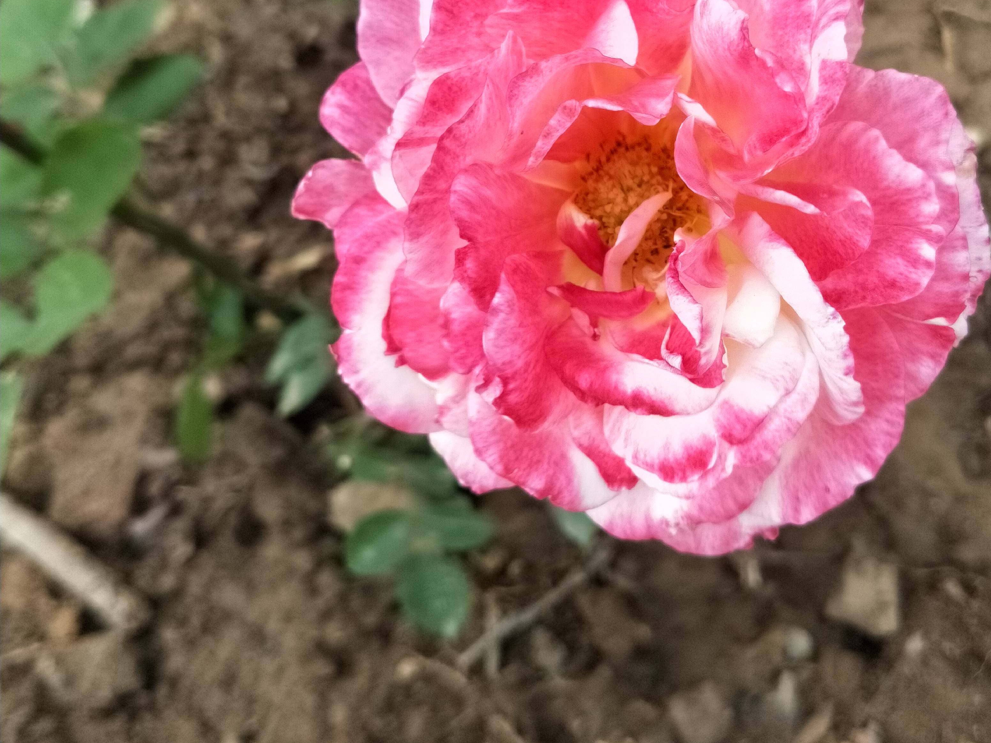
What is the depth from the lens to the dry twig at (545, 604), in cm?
37.2
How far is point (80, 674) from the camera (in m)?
0.327
